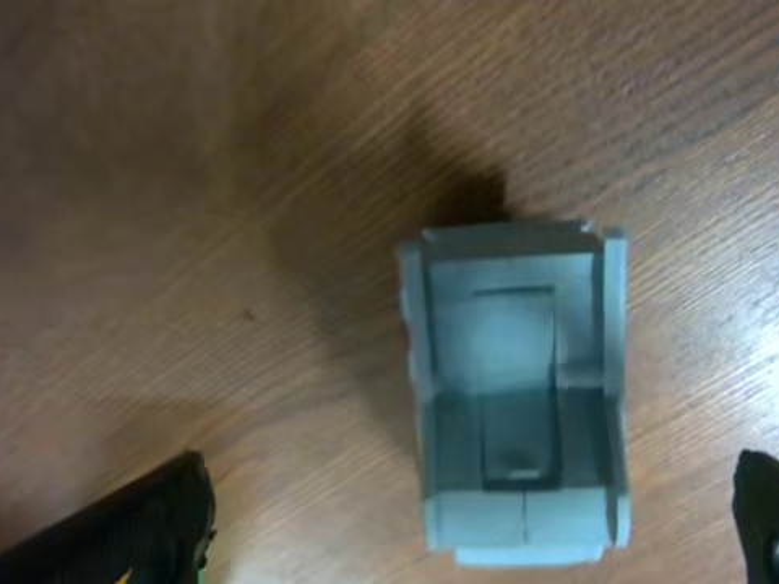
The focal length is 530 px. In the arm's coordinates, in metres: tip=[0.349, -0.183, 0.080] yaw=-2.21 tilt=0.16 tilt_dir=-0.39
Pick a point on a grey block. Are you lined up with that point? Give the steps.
Grey block: at (513, 297)
Going straight down, the gripper lands at: (463, 418)
Gap right in the picture ≈ 0.011 m
Gap up in the picture ≈ 0.027 m
Picture right, in the arm's axes = (cos(yaw), sin(yaw)) = (cos(-2.21), sin(-2.21)) = (-0.597, -0.803)
Picture up, in the arm's axes = (-sin(yaw), cos(yaw)) = (0.803, -0.597)
Move = gap right * picture right + gap up * picture up = 0.011 * (-0.597, -0.803) + 0.027 * (0.803, -0.597) = (0.015, -0.025) m
New position = tip + move = (0.349, -0.183) + (0.015, -0.025) = (0.364, -0.208) m
Length of the move = sqrt(0.015^2 + (-0.025)^2) = 0.029 m
Lined up (within 0.02 m)? 0.029 >= 0.02, so no
